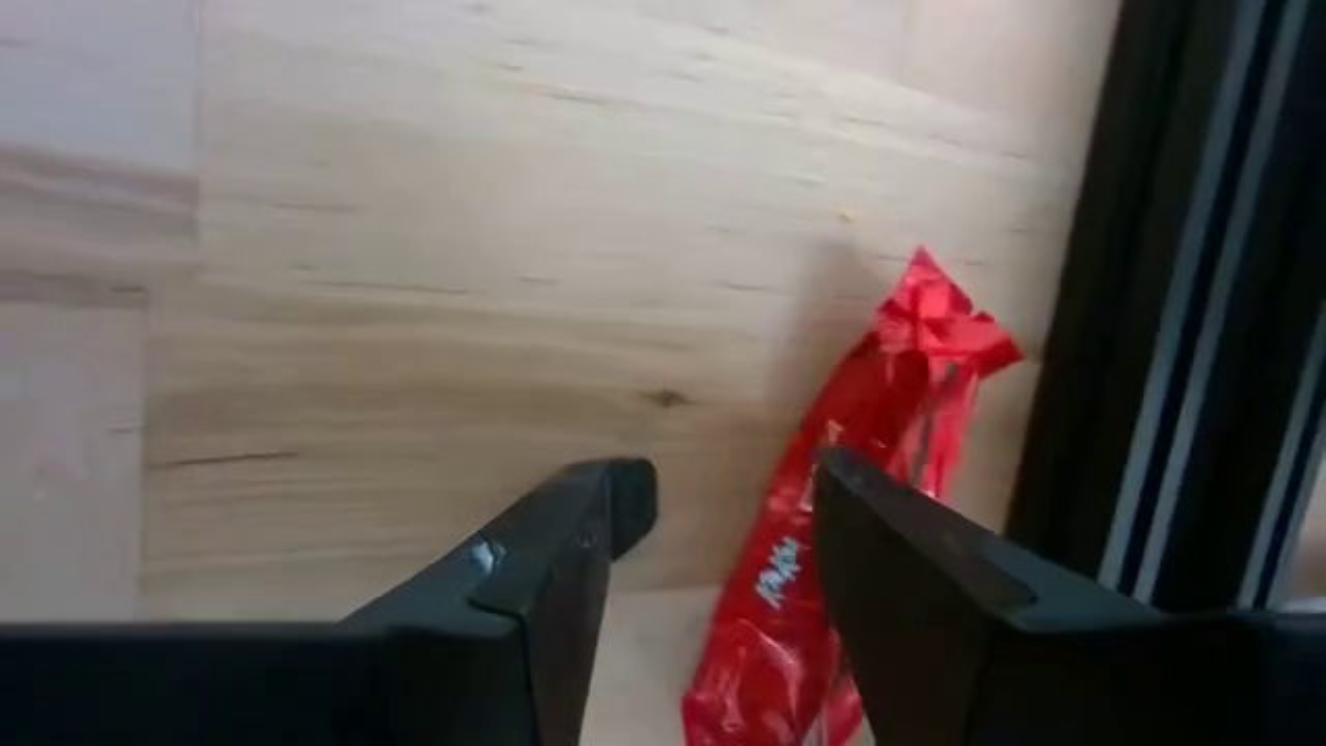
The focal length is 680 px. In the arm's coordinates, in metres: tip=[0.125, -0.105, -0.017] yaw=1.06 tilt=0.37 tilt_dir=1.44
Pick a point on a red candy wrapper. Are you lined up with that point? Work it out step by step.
Red candy wrapper: at (771, 695)
Spot straight below the gripper: (715, 475)
Offset right in the picture ~ 0.006 m
Offset up in the picture ~ -0.036 m
Picture right, in the arm's axes = (cos(yaw), sin(yaw)) = (cos(1.06), sin(1.06)) = (0.489, 0.872)
Picture up, in the arm's axes = (-sin(yaw), cos(yaw)) = (-0.872, 0.489)
Move = offset right * picture right + offset up * picture up = 0.006 * (0.489, 0.872) + (-0.036) * (-0.872, 0.489) = (0.034, -0.012) m
New position = tip + move = (0.125, -0.105) + (0.034, -0.012) = (0.159, -0.117) m
Distance to move = sqrt(0.034**2 + (-0.012)**2) = 0.036 m
Lined up (within 0.02 m)? 0.036 >= 0.02, so no
